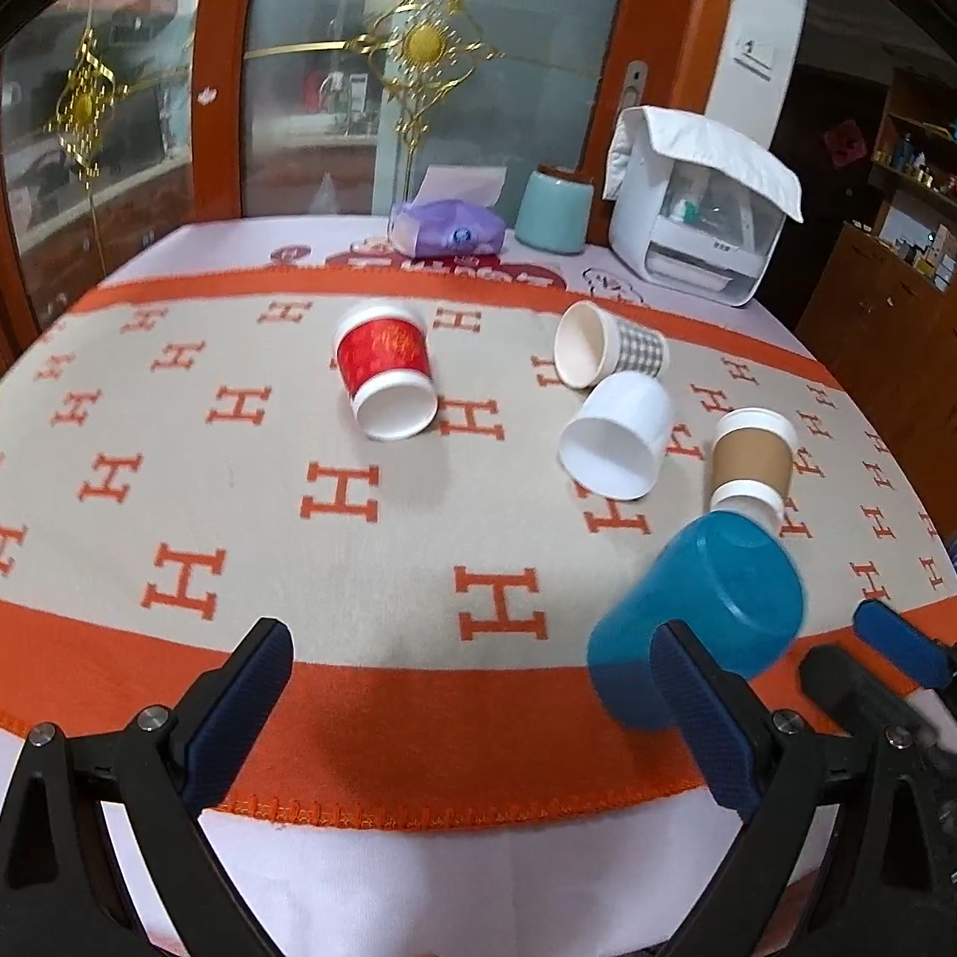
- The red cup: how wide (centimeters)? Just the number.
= 5.8
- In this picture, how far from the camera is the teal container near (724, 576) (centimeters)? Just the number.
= 14.1
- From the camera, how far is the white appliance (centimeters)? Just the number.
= 51.6
